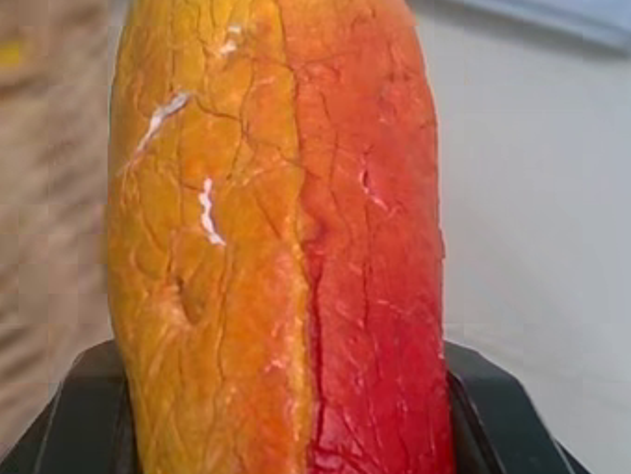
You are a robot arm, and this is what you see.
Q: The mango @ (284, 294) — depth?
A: roughly 0.061 m
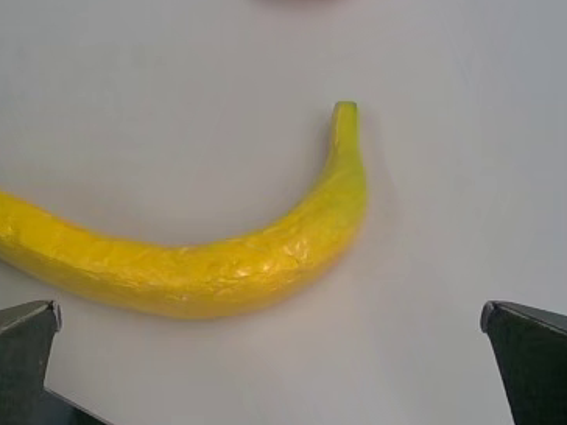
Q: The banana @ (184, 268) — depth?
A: roughly 0.198 m
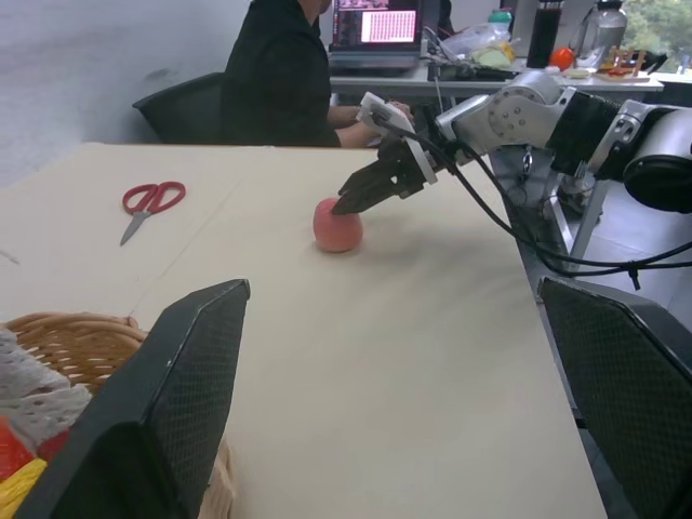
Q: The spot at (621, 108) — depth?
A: roughly 0.377 m
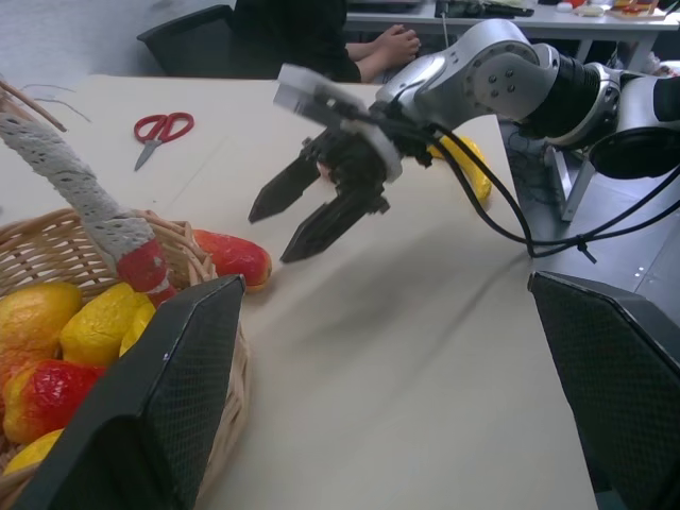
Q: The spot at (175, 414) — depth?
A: roughly 0.064 m
